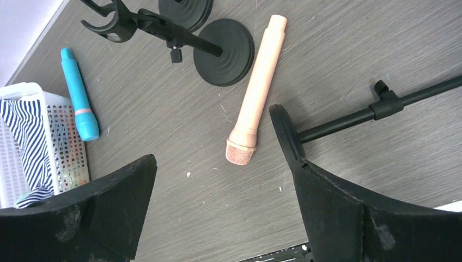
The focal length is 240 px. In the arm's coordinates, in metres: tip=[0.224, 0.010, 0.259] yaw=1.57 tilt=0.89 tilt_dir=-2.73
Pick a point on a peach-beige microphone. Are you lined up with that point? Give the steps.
Peach-beige microphone: at (241, 141)
Spot straight below the gripper: (278, 140)
Gap right in the image ~ -0.074 m
Gap up in the image ~ -0.012 m
Image right, in the arm's axes = (cos(yaw), sin(yaw)) = (cos(1.57), sin(1.57)) = (0.001, 1.000)
Image up, in the arm's axes = (-sin(yaw), cos(yaw)) = (-1.000, 0.001)
Move = gap right * image right + gap up * image up = -0.074 * (0.001, 1.000) + (-0.012) * (-1.000, 0.001) = (0.012, -0.074) m
New position = tip + move = (0.224, 0.010) + (0.012, -0.074) = (0.236, -0.064) m
Length of the move = sqrt(0.012**2 + (-0.074)**2) = 0.075 m
Lined up (within 0.02 m)? 0.075 >= 0.02, so no
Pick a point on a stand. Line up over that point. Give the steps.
Stand: at (223, 46)
Spot straight below the gripper: (278, 140)
Gap right in the image ~ -0.115 m
Gap up in the image ~ 0.140 m
Image right, in the arm's axes = (cos(yaw), sin(yaw)) = (cos(1.57), sin(1.57)) = (0.001, 1.000)
Image up, in the arm's axes = (-sin(yaw), cos(yaw)) = (-1.000, 0.001)
Move = gap right * image right + gap up * image up = -0.115 * (0.001, 1.000) + 0.140 * (-1.000, 0.001) = (-0.140, -0.115) m
New position = tip + move = (0.224, 0.010) + (-0.140, -0.115) = (0.084, -0.105) m
Length of the move = sqrt((-0.140)**2 + (-0.115)**2) = 0.181 m
Lined up to begin with (within 0.02 m)? 0.181 >= 0.02, so no
